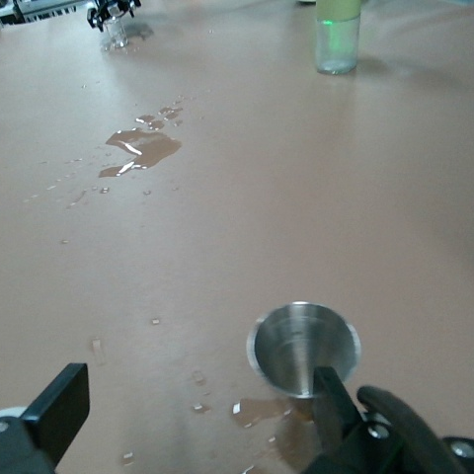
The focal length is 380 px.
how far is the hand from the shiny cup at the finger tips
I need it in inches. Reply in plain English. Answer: The gap is 2.4 in.
